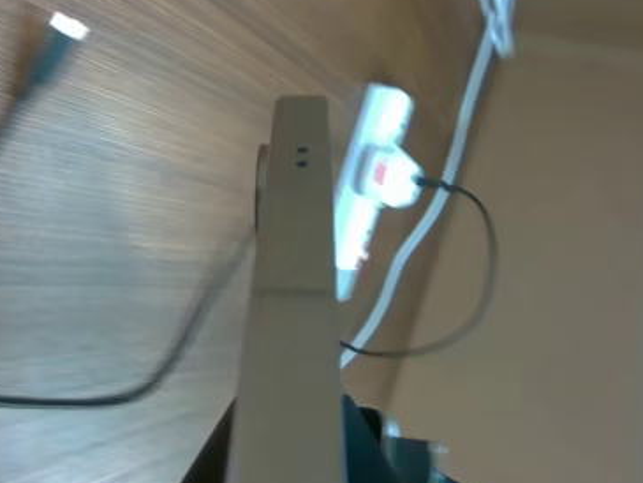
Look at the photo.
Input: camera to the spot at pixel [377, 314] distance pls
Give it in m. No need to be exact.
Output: 0.74 metres.
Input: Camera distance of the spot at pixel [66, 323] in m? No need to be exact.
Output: 0.30 metres.
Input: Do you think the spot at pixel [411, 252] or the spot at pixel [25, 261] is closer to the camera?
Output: The spot at pixel [25, 261].
